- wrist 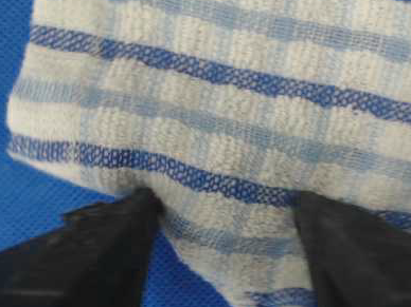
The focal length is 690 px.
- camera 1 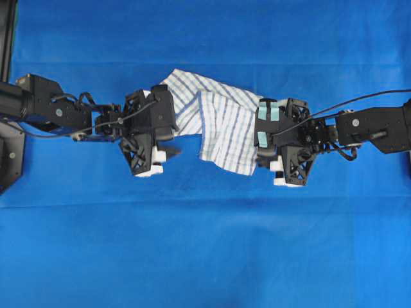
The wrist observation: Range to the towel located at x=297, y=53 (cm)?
16.2
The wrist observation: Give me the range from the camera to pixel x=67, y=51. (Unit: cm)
16.7
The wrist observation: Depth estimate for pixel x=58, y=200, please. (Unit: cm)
17.3
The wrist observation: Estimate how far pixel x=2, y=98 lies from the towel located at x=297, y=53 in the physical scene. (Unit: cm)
7.2
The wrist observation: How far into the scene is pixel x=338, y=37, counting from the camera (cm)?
16.2
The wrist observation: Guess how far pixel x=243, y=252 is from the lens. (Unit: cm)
16.6
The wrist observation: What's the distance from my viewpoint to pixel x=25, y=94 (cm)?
16.9
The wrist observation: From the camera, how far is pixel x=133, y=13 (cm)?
16.5
